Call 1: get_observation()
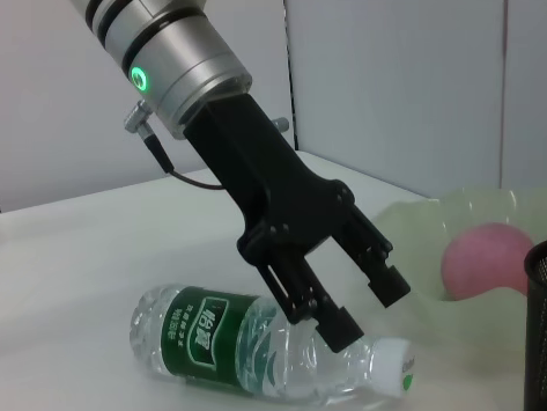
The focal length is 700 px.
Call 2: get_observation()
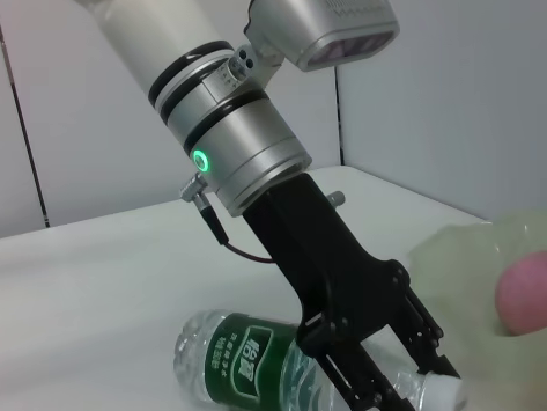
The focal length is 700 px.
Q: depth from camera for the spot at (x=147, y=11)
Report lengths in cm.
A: 37.4
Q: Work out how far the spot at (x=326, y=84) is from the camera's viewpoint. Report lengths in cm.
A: 94.7
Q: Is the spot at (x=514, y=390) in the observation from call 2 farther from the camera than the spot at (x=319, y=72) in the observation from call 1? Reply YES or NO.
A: NO.
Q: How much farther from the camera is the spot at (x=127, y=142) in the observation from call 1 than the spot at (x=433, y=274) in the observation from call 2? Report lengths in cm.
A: 37.8
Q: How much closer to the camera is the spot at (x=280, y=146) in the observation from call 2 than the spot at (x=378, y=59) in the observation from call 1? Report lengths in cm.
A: 41.4
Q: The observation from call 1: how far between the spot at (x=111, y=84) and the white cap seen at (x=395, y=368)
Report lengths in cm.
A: 60.8
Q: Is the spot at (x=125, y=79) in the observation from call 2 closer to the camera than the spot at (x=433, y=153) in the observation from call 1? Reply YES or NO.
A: NO.
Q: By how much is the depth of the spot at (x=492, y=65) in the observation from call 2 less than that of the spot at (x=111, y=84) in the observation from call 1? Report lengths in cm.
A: 21.6
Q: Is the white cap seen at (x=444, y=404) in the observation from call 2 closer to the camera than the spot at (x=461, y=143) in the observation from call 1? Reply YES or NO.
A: YES.
